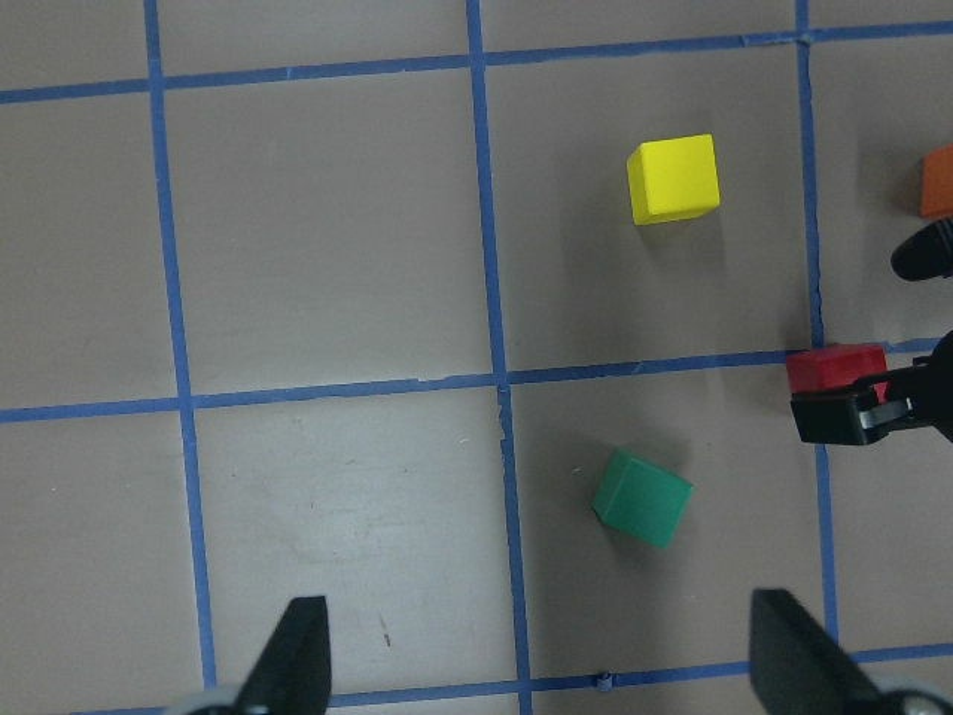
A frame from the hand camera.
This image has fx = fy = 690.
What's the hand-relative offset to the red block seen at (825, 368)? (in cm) 22.1 right; 1.6 up; 31.8 forward
